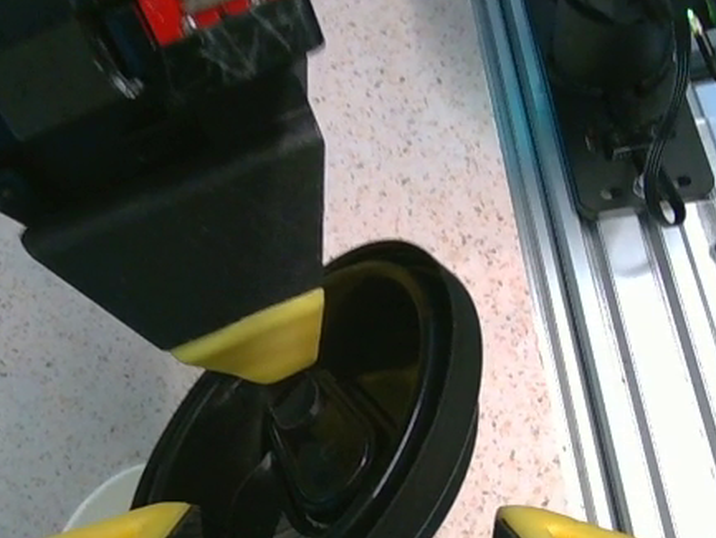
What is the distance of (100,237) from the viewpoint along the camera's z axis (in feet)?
0.374

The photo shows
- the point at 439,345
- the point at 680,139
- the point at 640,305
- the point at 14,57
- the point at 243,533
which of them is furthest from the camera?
the point at 680,139

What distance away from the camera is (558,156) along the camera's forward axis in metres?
0.380

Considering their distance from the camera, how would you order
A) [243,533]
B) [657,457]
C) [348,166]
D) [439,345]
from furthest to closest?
[348,166], [657,457], [243,533], [439,345]

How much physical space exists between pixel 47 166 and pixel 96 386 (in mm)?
292

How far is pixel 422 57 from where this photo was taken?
42.6cm

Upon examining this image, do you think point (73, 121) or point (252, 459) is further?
point (252, 459)

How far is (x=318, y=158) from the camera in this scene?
0.117m

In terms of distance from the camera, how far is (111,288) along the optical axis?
0.120m

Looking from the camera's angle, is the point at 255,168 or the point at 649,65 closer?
the point at 255,168

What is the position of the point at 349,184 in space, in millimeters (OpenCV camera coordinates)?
(-5, -51, 397)

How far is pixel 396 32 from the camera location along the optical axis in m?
0.439

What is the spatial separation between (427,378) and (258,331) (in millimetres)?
41

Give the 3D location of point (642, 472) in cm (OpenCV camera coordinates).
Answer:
(13.4, 9.6, 30.2)

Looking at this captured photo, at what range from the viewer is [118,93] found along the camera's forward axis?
85mm

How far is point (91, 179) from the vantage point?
0.116 meters

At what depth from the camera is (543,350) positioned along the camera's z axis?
33.4 cm

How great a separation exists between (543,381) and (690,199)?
0.125 metres

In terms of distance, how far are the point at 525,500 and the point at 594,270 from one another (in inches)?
4.97

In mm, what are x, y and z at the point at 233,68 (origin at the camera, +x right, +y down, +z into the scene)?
(-17, -27, 89)

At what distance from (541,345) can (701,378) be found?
0.076m

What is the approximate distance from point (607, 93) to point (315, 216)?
0.298 metres

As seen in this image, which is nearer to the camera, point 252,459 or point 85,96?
point 85,96
